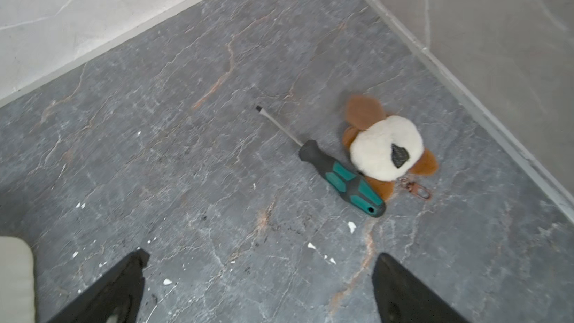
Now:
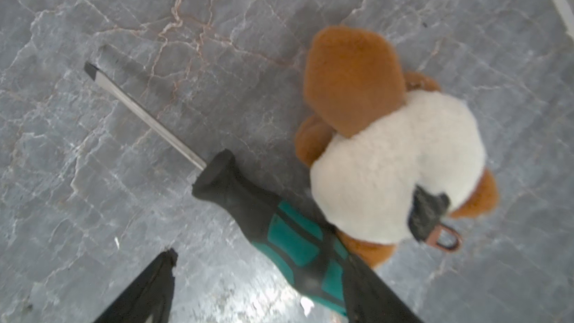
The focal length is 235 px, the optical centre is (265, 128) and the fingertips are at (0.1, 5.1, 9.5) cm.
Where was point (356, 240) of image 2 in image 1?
[373, 179]
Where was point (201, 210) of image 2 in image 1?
[297, 172]
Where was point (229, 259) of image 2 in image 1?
[310, 197]
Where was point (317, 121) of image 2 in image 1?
[351, 128]
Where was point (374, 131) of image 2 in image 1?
[374, 126]
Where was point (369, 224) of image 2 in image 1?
[376, 161]
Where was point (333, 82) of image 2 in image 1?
[357, 112]
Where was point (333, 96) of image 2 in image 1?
[357, 117]
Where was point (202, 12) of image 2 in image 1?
[301, 91]
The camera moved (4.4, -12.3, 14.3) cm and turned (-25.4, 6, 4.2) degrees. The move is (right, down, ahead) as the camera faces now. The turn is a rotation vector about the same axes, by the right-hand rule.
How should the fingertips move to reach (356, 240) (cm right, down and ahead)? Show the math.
In image 1: (373, 179)
Lens distortion: small
Corrected for the turn = (373, 179) rotated by (25.4, -6, -4.2) degrees = (345, 66)
Disparity in y = 66 - 240 = -174 px
Pixels from centre = 66 - 128 = -62 px
Depth = (focal length · move down - pixels from centre · move ahead) / disparity = (235 · (-12.3) - (-62) · 14.3) / (-174) = (-2890.5 - (-886.6)) / (-174) = -2003.9 / (-174) = 11.5 cm
Right of the camera ≈ 4.5 cm
Down from the camera ≈ 5.1 cm
Offset = (right, down, depth) - fingertips = (4.5, 5.1, 11.5) - (0.1, 5.1, 9.5) = (4.4, 0.0, 2.0) cm
Would closing now pinch that exact spot? no
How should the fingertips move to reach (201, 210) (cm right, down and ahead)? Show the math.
In image 1: (297, 172)
Lens distortion: small
Corrected for the turn = (297, 172) rotated by (25.4, -6, -4.2) degrees = (271, 64)
Disparity in y = 64 - 210 = -146 px
Pixels from centre = 64 - 128 = -64 px
Depth = (focal length · move down - pixels from centre · move ahead) / disparity = (235 · (-12.3) - (-64) · 14.3) / (-146) = (-2890.5 - (-915.2)) / (-146) = -1975.3 / (-146) = 13.5 cm
Right of the camera ≈ -3.7 cm
Down from the camera ≈ 4.4 cm
Offset = (right, down, depth) - fingertips = (-3.7, 4.4, 13.5) - (0.1, 5.1, 9.5) = (-3.8, -0.7, 4.0) cm
Would closing now pinch that exact spot? no
